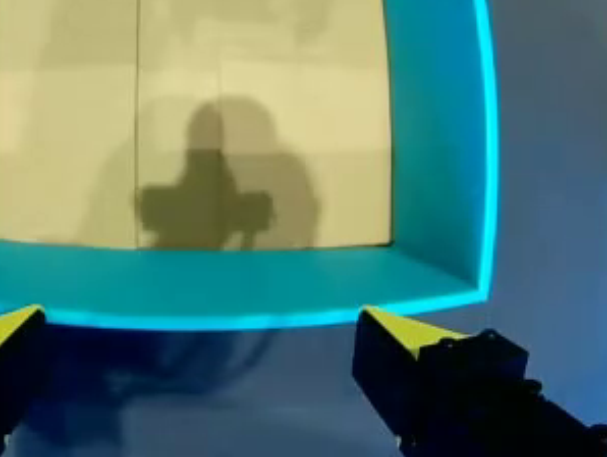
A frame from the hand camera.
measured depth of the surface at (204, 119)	32 cm
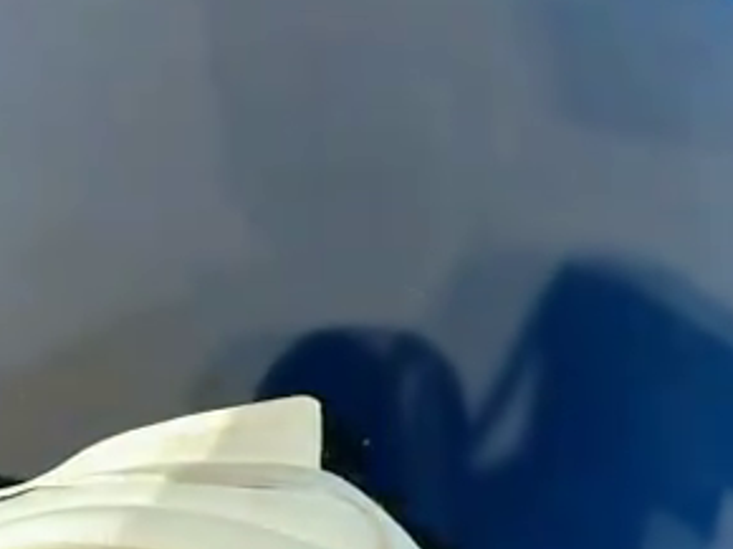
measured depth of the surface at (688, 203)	21 cm
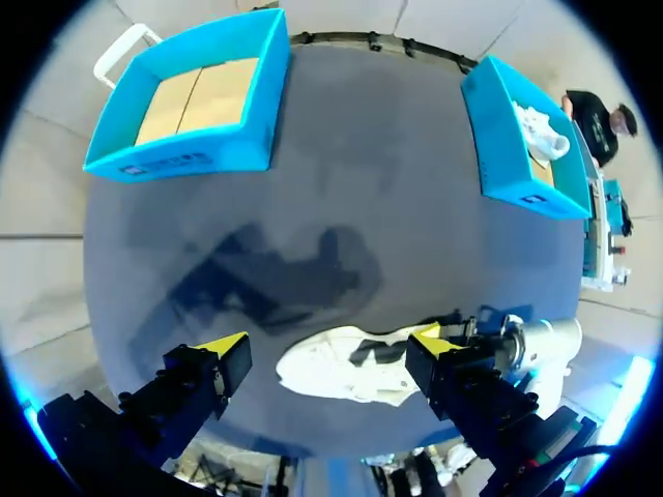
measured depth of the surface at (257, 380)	35 cm
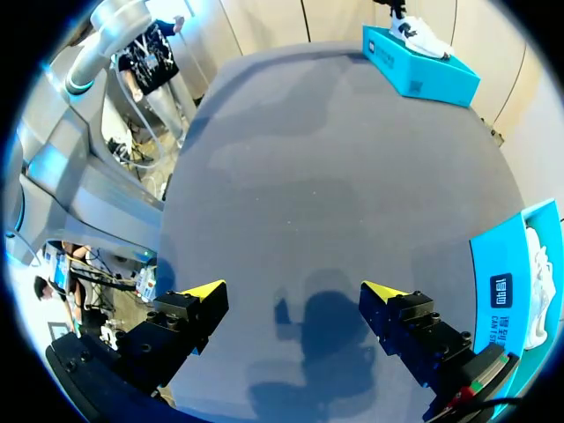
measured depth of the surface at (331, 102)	39 cm
